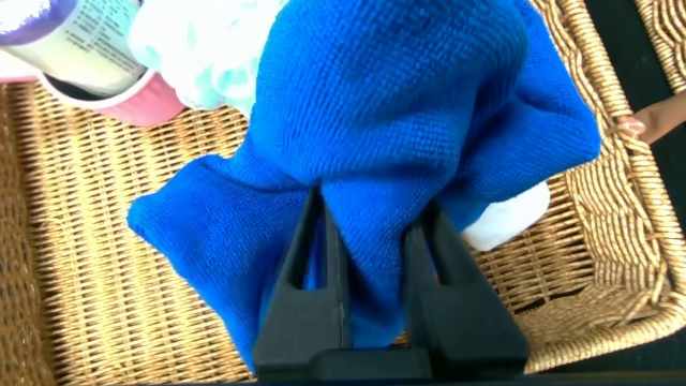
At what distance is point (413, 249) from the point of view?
9.3cm

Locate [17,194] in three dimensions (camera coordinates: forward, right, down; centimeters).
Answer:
(26.6, -24.8, 0.2)

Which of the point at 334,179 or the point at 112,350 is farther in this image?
the point at 112,350

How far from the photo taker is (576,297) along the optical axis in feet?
0.693

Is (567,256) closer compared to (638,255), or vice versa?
(638,255)

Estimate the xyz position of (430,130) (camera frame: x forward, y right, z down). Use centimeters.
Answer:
(8.7, 2.4, -1.5)

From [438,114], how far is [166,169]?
23.9cm

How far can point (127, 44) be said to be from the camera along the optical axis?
7.38 inches

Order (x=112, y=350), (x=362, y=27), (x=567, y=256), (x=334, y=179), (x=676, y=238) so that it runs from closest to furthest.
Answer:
(x=362, y=27), (x=334, y=179), (x=676, y=238), (x=567, y=256), (x=112, y=350)

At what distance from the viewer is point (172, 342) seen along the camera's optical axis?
0.247 metres

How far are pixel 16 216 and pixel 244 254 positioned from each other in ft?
0.836

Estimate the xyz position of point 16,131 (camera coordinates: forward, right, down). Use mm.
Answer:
(280, -261, -49)

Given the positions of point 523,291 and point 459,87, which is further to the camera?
point 523,291

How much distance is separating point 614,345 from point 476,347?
0.465ft

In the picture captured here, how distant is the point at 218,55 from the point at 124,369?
9.11 inches

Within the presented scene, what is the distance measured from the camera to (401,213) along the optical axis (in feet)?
0.314

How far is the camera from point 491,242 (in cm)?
20.9

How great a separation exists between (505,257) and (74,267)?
314 mm

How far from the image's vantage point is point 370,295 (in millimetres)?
110

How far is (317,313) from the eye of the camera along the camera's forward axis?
3.02 inches

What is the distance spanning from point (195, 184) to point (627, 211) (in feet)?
0.704

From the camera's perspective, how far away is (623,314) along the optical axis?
172mm

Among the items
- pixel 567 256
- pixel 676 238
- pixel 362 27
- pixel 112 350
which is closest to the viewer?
pixel 362 27
